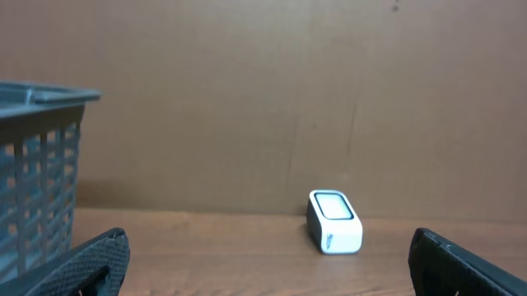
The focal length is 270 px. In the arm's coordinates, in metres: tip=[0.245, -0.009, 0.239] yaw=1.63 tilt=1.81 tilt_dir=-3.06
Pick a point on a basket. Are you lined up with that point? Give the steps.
Basket: pixel (41, 108)
Spot straight below the gripper: below the picture
Gap right in the picture ≈ -0.189 m
Gap up in the picture ≈ 0.136 m
Picture right, in the arm's axes = (cos(yaw), sin(yaw)) = (cos(1.63), sin(1.63)) = (-0.059, 0.998)
Picture up, in the arm's axes = (-sin(yaw), cos(yaw)) = (-0.998, -0.059)
Move = gap right · picture right + gap up · picture up = -0.189 · (-0.059, 0.998) + 0.136 · (-0.998, -0.059) = (-0.125, -0.197) m
Target = tip + move = (0.245, -0.009) + (-0.125, -0.197) = (0.120, -0.206) m
Length of the move = √((-0.125)² + (-0.197)²) = 0.233 m
Lined up (within 0.02 m)? 0.233 ≥ 0.02, so no
